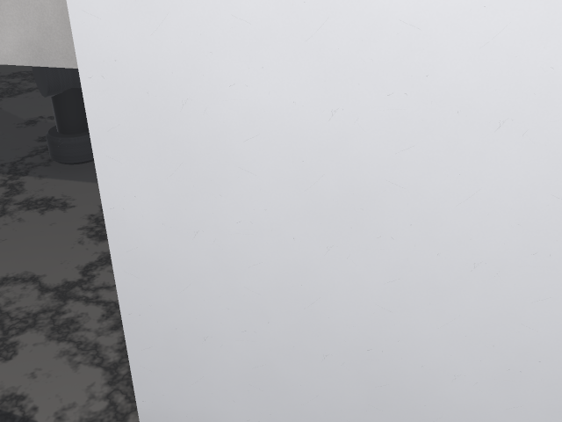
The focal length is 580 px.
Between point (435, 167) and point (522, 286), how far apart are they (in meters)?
0.06

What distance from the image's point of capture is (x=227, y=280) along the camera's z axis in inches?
10.50

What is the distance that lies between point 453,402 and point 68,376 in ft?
0.83

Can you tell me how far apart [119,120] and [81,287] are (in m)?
0.28

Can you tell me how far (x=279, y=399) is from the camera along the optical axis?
295mm

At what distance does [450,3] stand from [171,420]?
0.839 feet

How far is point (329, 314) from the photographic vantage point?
262mm

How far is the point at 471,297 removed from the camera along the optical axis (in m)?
0.24

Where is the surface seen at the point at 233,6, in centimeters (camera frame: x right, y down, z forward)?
(-1.7, -7.4, 20.8)

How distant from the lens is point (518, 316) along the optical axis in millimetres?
240

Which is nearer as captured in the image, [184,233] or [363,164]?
[363,164]

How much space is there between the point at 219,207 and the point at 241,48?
0.07 m

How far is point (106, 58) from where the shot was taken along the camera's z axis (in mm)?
229

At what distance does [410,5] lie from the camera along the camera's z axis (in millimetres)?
195

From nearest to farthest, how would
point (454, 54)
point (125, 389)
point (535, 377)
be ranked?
point (454, 54)
point (535, 377)
point (125, 389)

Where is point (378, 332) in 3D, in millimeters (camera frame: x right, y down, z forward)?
(44, 55, 261)

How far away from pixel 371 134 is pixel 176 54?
8.1 cm

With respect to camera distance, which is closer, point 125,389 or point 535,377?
point 535,377

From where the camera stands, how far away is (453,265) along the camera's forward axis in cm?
23.6

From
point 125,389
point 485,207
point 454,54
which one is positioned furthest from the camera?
point 125,389

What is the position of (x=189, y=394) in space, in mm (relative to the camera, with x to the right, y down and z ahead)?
(-49, 98, 308)

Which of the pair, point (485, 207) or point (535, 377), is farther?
point (535, 377)

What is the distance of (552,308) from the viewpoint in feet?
0.77
